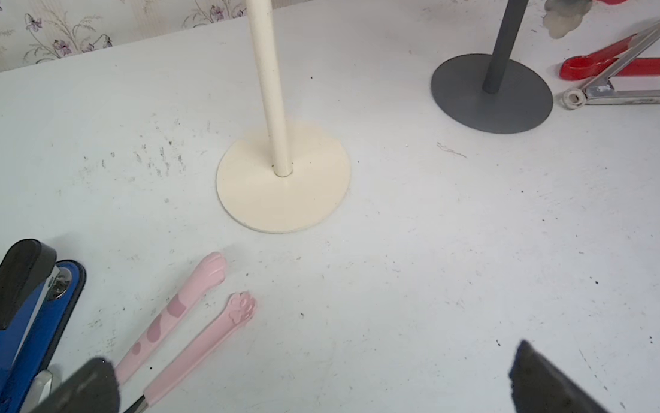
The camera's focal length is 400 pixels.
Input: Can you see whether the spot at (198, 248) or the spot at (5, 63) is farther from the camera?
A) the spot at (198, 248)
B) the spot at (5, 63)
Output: B) the spot at (5, 63)
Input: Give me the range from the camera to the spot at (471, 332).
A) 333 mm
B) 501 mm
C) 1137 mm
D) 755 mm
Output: A) 333 mm
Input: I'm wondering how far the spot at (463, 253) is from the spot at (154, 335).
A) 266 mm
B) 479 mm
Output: A) 266 mm
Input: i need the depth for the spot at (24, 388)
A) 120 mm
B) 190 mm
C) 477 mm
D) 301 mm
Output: D) 301 mm
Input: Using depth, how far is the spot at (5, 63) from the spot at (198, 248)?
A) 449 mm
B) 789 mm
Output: A) 449 mm
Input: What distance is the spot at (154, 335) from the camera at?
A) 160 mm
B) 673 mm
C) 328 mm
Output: C) 328 mm
